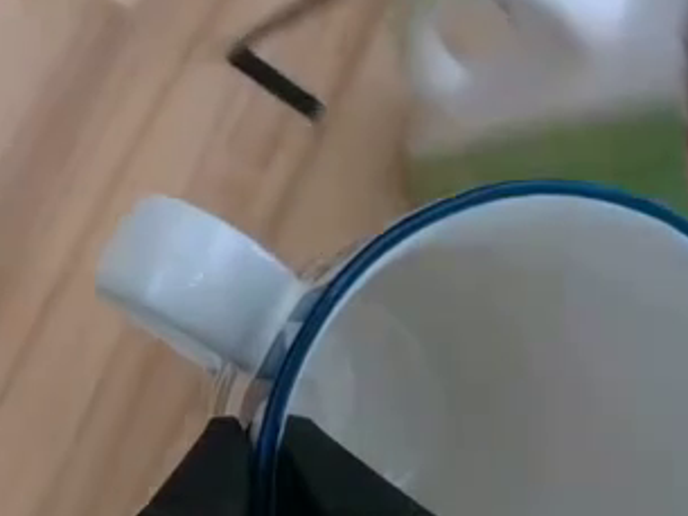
Depth estimate for pixel 646,19, please. I need it in inches. Digits only. -> 6.6
Give the depth of the white mug near 540,429 relative to the camera. I need it in inches. Digits only. -> 5.8
Work out how far pixel 3,98 is from the camera's viewpoint. I need it in inches. Digits only. -> 12.3
How far does pixel 648,510 lie from the point of view of this shot, in inches? Digits only. -> 5.3
Of pixel 531,260 and pixel 233,1, which lies nearer to the camera? -> pixel 531,260
Measure the straight-line distance from pixel 481,242 to pixel 648,510. I need it in inches. Digits only. -> 2.1
